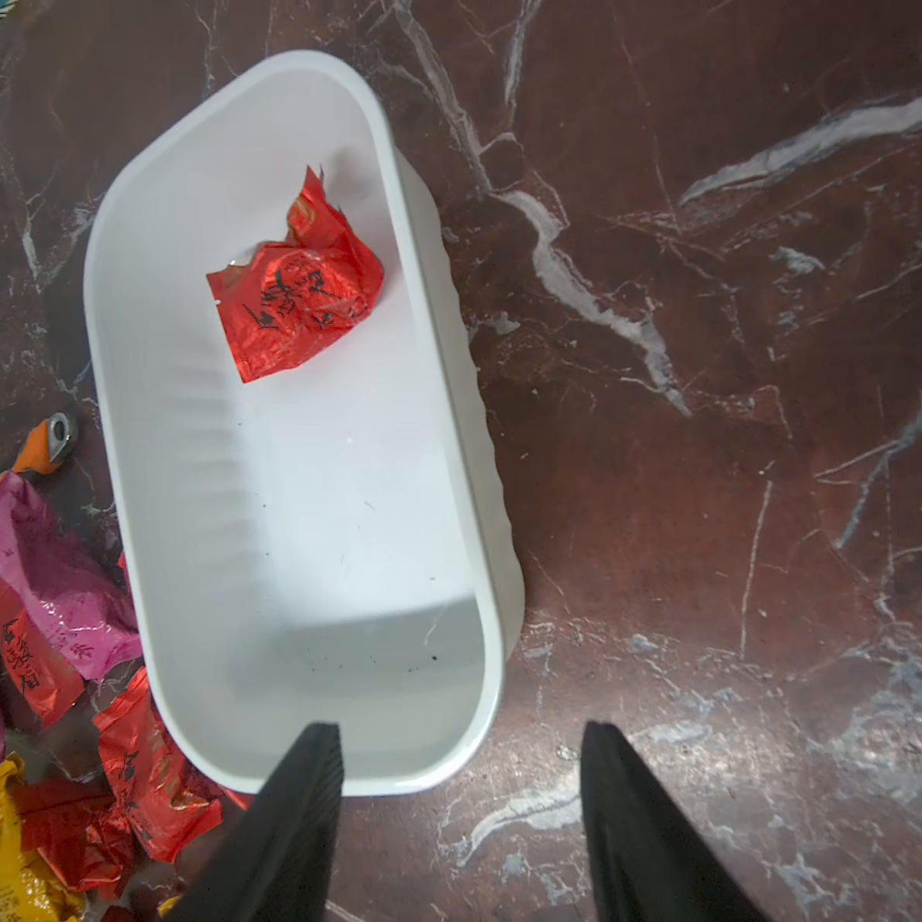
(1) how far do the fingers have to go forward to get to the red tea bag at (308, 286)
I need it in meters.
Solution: 0.168
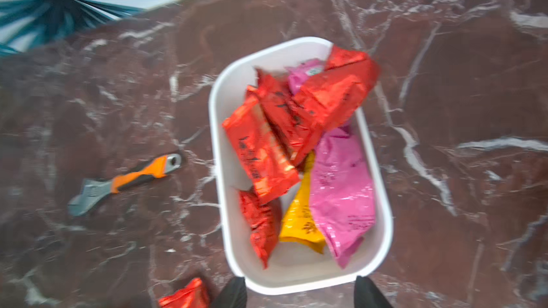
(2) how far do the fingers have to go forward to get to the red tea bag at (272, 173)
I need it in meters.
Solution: 0.144
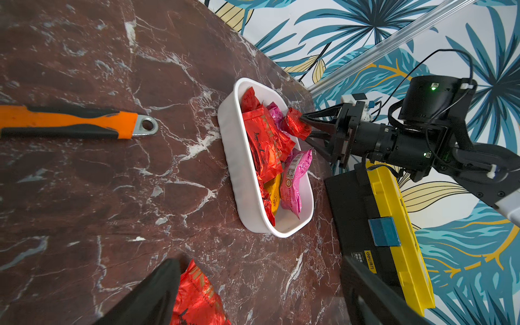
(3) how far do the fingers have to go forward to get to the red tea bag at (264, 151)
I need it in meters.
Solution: 0.203
